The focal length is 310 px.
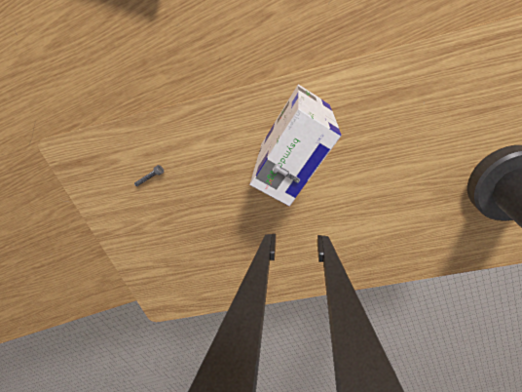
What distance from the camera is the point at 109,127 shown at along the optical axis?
1.183ft

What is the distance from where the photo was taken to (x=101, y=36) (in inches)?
12.40

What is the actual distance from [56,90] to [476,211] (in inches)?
19.68

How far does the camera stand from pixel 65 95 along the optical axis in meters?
0.351

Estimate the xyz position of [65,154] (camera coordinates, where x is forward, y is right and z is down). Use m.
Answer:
(0.384, -0.225, -0.050)

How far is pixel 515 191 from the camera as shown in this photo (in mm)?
295

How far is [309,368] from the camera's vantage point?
1556 mm

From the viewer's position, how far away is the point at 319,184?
36.8 cm

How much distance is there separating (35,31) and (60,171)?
0.153 meters

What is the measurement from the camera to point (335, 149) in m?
0.344

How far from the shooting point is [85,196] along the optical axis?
0.412 meters

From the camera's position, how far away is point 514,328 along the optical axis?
1.297m

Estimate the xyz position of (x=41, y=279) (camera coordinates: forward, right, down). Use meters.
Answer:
(0.499, -0.317, 0.119)

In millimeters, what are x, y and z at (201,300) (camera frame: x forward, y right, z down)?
(486, -85, 152)
